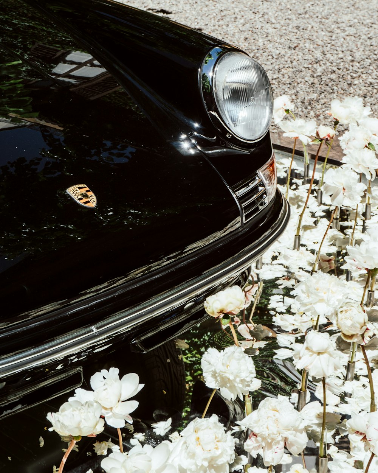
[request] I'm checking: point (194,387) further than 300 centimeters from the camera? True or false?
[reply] False
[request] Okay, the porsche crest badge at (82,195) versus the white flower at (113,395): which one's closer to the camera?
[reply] white flower
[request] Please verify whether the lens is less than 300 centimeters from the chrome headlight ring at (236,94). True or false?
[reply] True
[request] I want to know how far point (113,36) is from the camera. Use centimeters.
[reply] 166
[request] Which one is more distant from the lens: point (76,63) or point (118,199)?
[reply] point (76,63)
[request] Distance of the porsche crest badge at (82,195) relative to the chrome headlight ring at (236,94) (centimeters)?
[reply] 41
